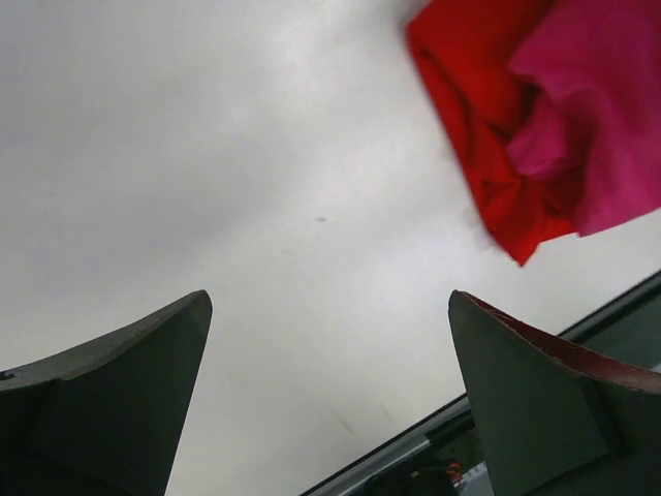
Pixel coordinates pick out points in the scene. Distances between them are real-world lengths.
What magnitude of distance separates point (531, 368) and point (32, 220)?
27.4 cm

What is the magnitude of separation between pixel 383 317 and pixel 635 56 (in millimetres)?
243

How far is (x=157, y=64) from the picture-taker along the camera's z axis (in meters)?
0.215

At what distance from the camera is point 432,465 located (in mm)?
461

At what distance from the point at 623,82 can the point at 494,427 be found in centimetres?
23.6

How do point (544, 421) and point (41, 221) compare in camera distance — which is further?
point (41, 221)

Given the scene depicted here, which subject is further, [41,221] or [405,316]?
[405,316]

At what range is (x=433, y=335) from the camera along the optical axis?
0.375 metres

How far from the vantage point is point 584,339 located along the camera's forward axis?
0.439m

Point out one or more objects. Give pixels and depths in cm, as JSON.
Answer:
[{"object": "red shirt", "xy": [475, 114], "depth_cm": 27.6}]

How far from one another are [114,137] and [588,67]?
0.922 ft

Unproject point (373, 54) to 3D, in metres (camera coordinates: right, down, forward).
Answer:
(0.023, -0.119, 0.241)

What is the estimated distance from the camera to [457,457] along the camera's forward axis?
1.543ft

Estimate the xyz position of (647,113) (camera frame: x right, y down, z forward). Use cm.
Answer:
(19.0, -8.6, 24.3)

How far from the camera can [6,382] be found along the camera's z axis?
0.071 metres

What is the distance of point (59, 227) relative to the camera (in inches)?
9.66

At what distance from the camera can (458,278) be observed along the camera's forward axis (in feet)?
1.143

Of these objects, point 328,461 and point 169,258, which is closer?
point 169,258
